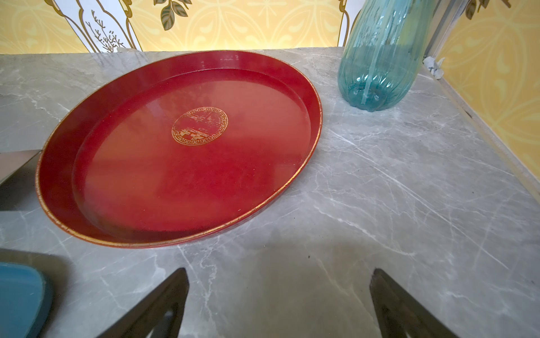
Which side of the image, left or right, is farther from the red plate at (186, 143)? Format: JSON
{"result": "right"}
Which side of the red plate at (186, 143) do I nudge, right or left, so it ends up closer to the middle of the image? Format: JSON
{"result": "left"}
